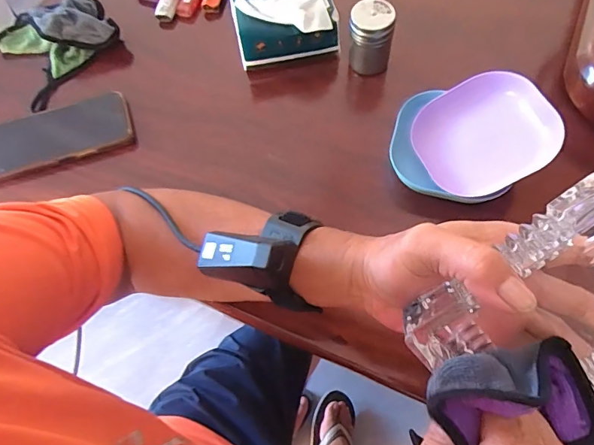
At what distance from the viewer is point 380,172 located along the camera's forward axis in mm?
490

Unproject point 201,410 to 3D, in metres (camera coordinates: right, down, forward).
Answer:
(-0.123, 0.243, 0.552)

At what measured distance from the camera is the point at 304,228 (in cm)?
32.4

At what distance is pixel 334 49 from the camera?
55.0 centimetres

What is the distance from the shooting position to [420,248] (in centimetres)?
23.6

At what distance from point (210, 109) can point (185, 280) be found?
25.9 centimetres

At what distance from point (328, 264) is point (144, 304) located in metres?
0.984

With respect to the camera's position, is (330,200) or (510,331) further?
(330,200)

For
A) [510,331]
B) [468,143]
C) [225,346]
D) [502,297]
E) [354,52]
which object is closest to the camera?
[502,297]

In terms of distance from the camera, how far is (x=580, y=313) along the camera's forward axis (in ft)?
0.893

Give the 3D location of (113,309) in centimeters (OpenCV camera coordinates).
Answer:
(-48.7, 23.3, 116.8)

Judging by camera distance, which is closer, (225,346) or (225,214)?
(225,214)

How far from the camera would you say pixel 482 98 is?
0.466m

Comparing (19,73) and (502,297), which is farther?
(19,73)

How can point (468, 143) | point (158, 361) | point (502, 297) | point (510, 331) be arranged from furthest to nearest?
point (158, 361) > point (468, 143) > point (510, 331) > point (502, 297)

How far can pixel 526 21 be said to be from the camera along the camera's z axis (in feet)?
1.943

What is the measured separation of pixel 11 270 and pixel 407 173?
0.362m

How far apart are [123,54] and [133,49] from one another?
0.081ft

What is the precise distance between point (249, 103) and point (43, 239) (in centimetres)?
31.7

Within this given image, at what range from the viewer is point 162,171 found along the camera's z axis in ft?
1.636

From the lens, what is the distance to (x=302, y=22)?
0.510m

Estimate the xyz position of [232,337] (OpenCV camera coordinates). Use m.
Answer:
(-0.099, 0.180, 0.669)

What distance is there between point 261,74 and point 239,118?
2.80 inches
